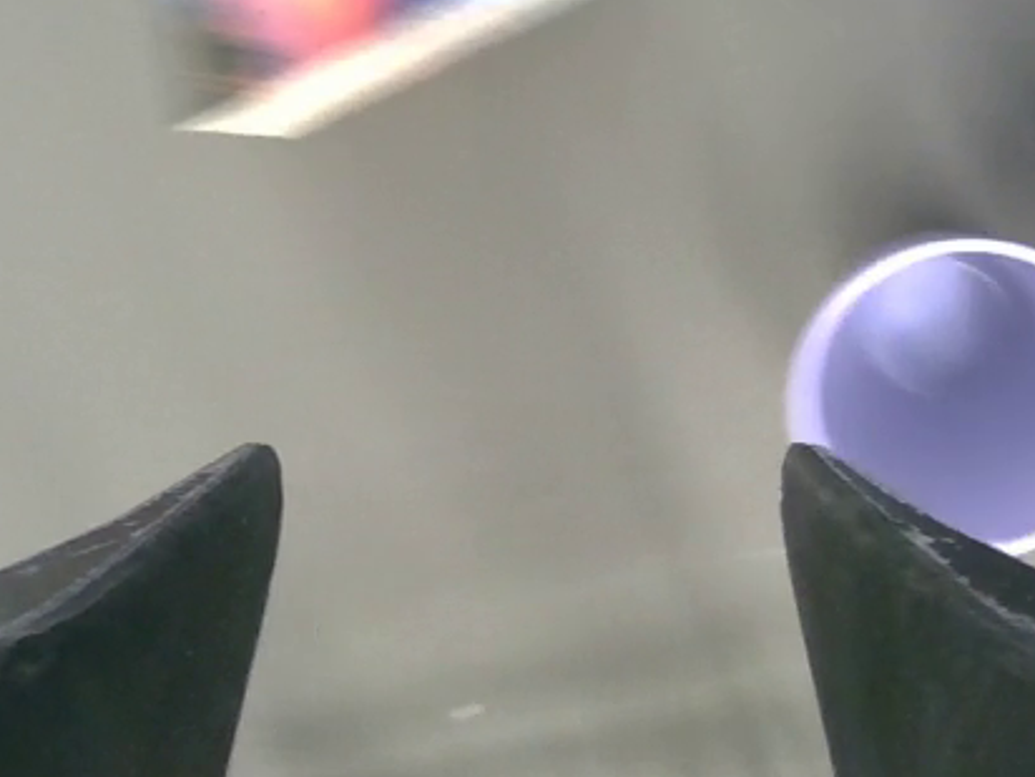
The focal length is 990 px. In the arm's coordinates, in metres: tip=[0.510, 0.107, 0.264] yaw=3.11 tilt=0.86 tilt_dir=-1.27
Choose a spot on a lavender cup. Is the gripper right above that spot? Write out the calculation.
Lavender cup: at (968, 393)
Where the gripper would land: (756, 344)
Error right in the image ~ 0.075 m
Error up in the image ~ -0.015 m
Image right, in the arm's axes = (cos(yaw), sin(yaw)) = (cos(3.11), sin(3.11)) = (-1.000, 0.032)
Image up, in the arm's axes = (-sin(yaw), cos(yaw)) = (-0.032, -1.000)
Move = error right * image right + error up * image up = 0.075 * (-1.000, 0.032) + (-0.015) * (-0.032, -1.000) = (-0.075, 0.017) m
New position = tip + move = (0.510, 0.107) + (-0.075, 0.017) = (0.435, 0.124) m
Length of the move = sqrt((-0.075)**2 + 0.017**2) = 0.077 m
Lined up (within 0.02 m)? 0.077 >= 0.02, so no
